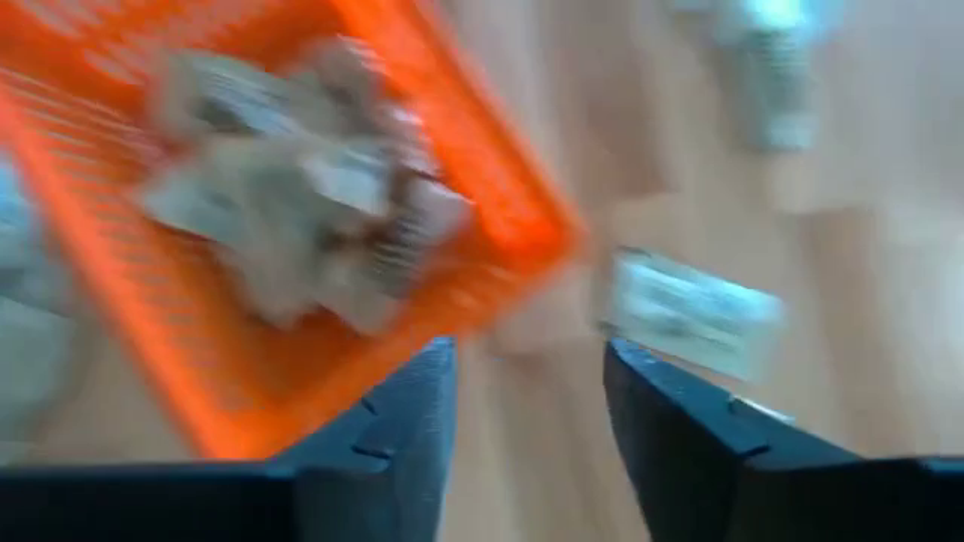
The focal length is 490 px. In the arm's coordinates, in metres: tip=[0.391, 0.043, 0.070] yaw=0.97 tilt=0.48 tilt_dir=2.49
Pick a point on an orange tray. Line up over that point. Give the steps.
Orange tray: pixel (256, 383)
Going straight down, the gripper lands at: (513, 346)
Error right in the picture ≈ -0.083 m
Error up in the picture ≈ -0.010 m
Picture right, in the arm's axes = (cos(yaw), sin(yaw)) = (cos(0.97), sin(0.97)) = (0.565, 0.825)
Picture up, in the arm's axes = (-sin(yaw), cos(yaw)) = (-0.825, 0.565)
Move = error right · picture right + error up · picture up = -0.083 · (0.565, 0.825) + (-0.010) · (-0.825, 0.565) = (-0.039, -0.074) m
Goal = tip + move = (0.391, 0.043) + (-0.039, -0.074) = (0.352, -0.031) m
Distance to move = √((-0.039)² + (-0.074)²) = 0.084 m
Lined up before moving (within 0.02 m)? 0.084 ≥ 0.02, so no
